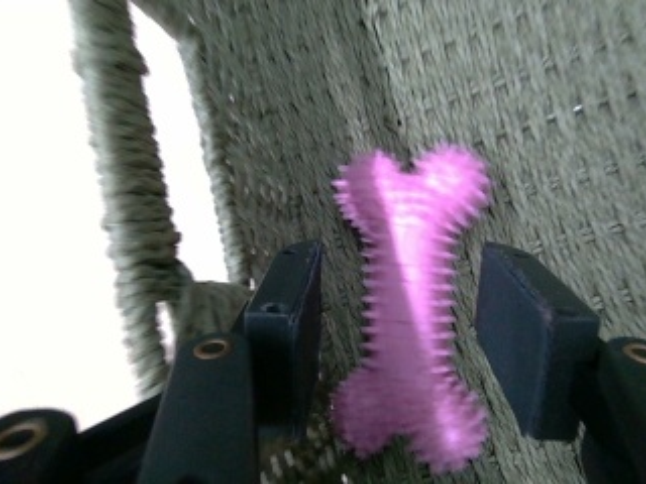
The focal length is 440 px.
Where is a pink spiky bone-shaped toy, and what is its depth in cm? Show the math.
Location: (402, 396)
Endpoints: (409, 436), (411, 174)
Span in pixels = √((411 - 409)² + (436 - 174)²) = 262 px
Actual span ≈ 9.5 cm
Depth = focal length × actual span / span in pixels = 440 × 9.5 / 262 = 16.0 cm
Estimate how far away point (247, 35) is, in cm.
20.7
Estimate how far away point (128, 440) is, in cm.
6.1
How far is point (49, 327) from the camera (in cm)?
23.2
